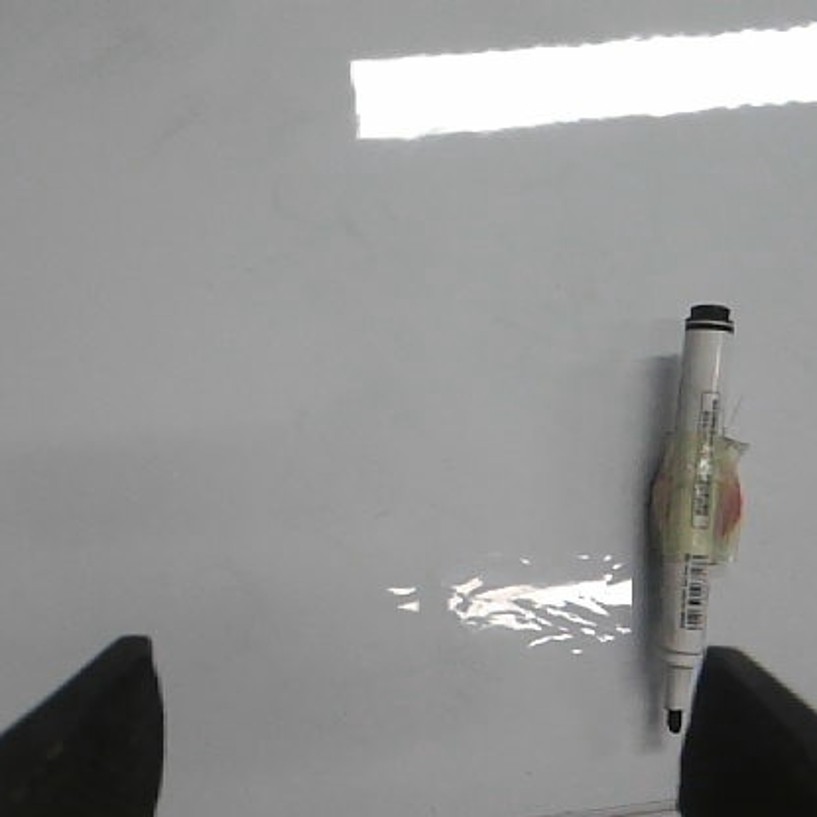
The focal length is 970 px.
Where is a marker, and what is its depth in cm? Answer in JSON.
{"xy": [697, 487], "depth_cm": 31.1}
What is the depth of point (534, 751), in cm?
32.3
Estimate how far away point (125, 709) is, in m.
0.10
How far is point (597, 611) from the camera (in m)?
0.33
